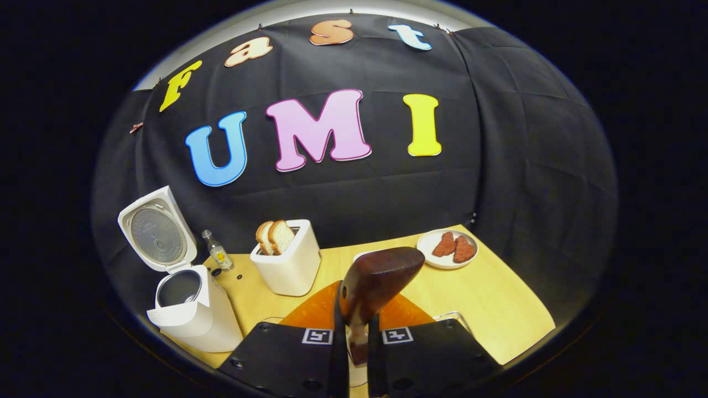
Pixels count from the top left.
**Verify: the spot at pixel (373, 71) has smaller depth from the camera than the spot at pixel (387, 258). (yes/no)**
No

**Is the spot at pixel (482, 112) nearer than 130 centimeters to the camera or not? (yes/no)**
Yes

**what is distance of the spot at pixel (207, 245) to the camera
Use cm. Roughly is fine.**
46

**What's the distance to the spot at pixel (339, 266) from the camera position (cm)? Roughly is fine.**
52

**Say whether the spot at pixel (389, 205) sits closer to the lens than the spot at pixel (403, 325) does. (yes/no)**
No

